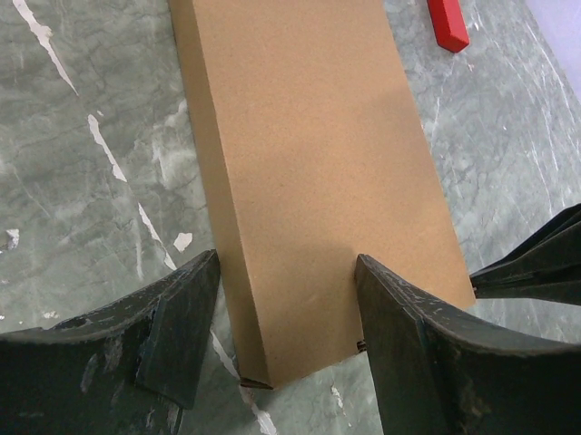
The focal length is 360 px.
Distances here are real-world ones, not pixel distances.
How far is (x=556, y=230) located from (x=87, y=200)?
240 millimetres

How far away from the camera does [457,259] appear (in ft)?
0.630

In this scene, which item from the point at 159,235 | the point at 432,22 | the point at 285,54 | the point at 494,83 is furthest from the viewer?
the point at 494,83

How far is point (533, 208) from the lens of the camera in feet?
1.070

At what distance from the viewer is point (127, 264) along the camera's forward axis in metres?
0.136

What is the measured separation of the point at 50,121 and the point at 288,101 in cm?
9.6

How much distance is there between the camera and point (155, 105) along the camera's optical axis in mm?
160

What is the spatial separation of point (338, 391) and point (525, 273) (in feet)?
0.376

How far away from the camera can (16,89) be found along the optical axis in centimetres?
13.2

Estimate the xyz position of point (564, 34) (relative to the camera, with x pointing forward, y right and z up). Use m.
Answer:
(0.510, 0.398, 0.269)

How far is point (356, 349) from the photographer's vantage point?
0.145 meters

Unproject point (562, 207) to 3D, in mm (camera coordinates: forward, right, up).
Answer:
(363, 282, 14)

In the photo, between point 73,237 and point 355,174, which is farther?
point 355,174

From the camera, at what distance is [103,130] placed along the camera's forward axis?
0.145 m

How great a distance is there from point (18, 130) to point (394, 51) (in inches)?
7.72

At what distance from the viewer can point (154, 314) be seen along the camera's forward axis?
0.286ft

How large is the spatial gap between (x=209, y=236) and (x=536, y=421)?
0.427ft

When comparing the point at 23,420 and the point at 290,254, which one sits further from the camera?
the point at 290,254

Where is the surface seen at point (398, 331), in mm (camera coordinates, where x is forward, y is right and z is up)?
(98, 30, -31)

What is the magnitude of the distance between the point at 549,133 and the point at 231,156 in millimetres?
417

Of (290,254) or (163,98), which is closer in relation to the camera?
(290,254)

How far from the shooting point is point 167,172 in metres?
0.154

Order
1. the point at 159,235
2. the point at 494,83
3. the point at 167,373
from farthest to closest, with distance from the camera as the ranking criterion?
the point at 494,83 > the point at 159,235 > the point at 167,373
